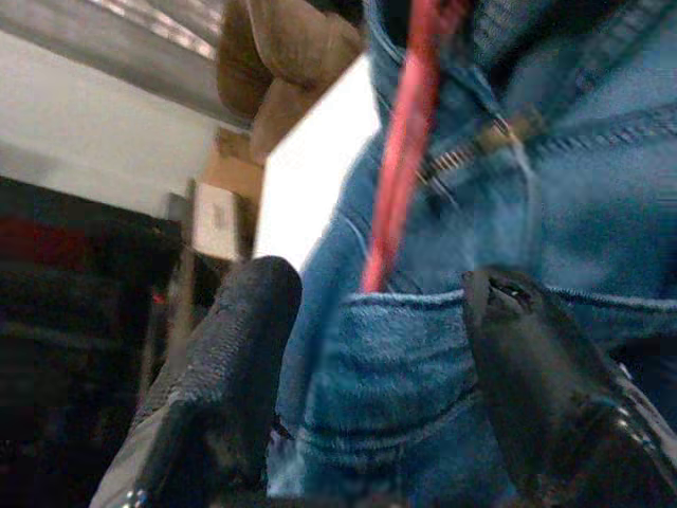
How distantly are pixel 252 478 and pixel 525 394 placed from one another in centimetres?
4.4

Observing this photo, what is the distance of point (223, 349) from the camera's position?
0.07 m

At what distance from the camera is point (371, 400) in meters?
0.11

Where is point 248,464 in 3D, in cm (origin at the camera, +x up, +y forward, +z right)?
(-3.1, 6.3, -1.4)

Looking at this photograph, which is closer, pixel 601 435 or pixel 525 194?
pixel 601 435

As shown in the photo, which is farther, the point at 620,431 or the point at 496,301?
the point at 496,301

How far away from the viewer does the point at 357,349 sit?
117 millimetres

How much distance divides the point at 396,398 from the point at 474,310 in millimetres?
37

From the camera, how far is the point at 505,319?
78 millimetres

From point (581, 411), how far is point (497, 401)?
18mm

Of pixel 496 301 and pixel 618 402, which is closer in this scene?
pixel 618 402

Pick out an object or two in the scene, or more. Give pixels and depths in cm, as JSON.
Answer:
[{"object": "jeans", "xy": [444, 350], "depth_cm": 10.9}]

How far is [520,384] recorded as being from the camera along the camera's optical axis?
0.07m

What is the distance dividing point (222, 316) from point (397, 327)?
5.5 cm

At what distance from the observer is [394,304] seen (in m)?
0.12

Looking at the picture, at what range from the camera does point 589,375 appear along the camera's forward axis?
0.06m

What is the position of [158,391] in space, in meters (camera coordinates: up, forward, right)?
(-0.019, 0.060, -0.026)

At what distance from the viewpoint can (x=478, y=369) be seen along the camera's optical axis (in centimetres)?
8.4
